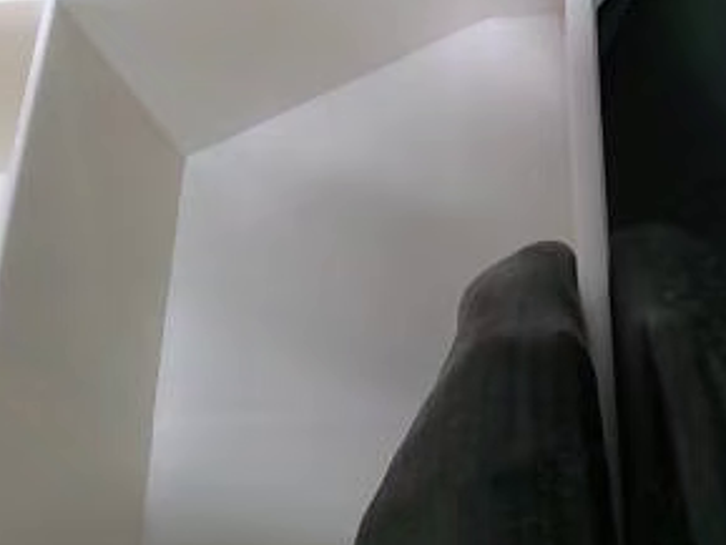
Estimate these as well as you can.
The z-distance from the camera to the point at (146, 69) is 128 mm.
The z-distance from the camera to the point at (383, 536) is 66 mm.
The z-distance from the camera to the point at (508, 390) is 69 mm.
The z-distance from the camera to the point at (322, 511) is 116 mm.
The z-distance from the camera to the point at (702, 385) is 65 mm.
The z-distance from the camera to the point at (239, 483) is 120 mm.
